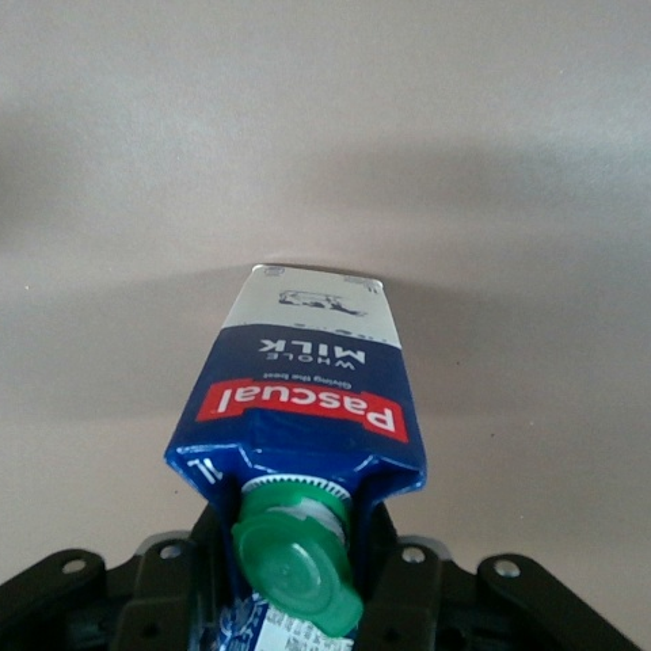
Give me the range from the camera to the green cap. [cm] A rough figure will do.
about 12 centimeters

